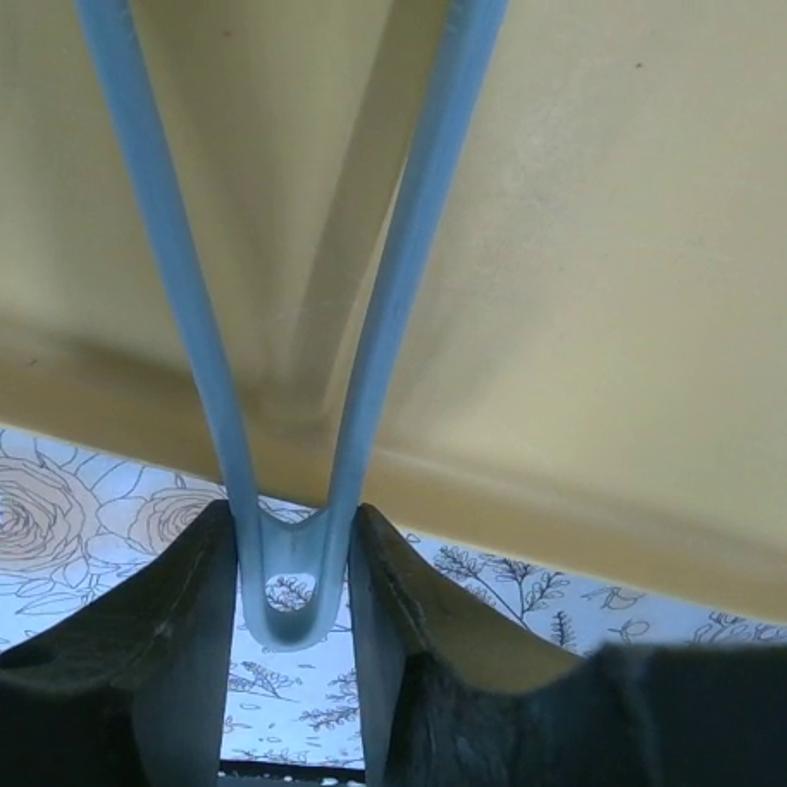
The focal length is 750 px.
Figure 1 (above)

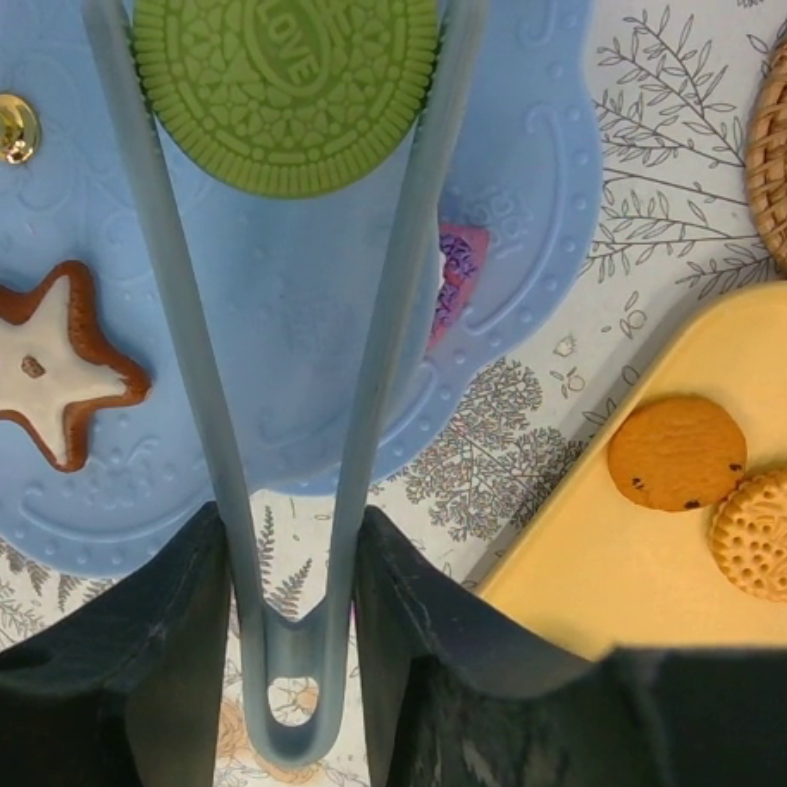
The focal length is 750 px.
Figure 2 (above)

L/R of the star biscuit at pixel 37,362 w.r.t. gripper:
Left.
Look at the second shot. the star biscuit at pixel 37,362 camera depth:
0.169 meters.
